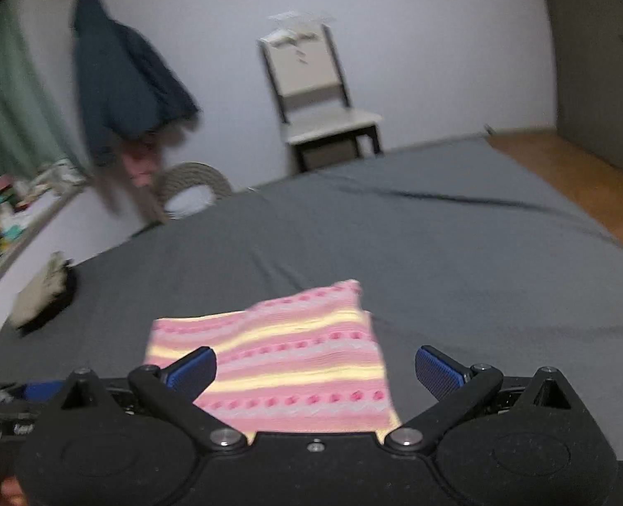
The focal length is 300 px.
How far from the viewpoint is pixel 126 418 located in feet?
0.172

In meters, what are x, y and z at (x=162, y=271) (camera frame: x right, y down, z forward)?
(-0.256, 0.028, 0.492)

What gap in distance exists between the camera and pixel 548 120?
5.429ft

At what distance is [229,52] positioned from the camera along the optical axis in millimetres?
1292

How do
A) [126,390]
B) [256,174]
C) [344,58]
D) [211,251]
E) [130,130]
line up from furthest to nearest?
[256,174] → [344,58] → [130,130] → [211,251] → [126,390]

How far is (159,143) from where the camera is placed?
1.483m

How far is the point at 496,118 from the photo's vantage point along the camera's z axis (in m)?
1.638

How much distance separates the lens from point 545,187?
42.5 centimetres

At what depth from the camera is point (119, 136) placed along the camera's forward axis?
44.14 inches

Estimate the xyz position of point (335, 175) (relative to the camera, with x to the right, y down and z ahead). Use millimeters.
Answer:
(48, -156, 613)

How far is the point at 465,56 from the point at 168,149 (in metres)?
1.790

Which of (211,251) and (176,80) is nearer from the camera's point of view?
(211,251)

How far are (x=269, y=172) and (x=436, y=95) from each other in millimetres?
1076

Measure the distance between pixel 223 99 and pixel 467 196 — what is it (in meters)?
1.400

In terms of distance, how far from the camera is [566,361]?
0.648 feet

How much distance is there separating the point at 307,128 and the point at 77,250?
3.727 feet

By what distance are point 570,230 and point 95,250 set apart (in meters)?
1.607

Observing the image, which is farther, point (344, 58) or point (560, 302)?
point (344, 58)

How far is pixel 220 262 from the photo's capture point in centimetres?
46.5

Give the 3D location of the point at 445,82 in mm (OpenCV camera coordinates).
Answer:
(768, -1013, 1496)

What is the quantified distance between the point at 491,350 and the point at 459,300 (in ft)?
0.233

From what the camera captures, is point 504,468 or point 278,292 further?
point 278,292

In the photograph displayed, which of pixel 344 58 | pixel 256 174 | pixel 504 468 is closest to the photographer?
pixel 504 468
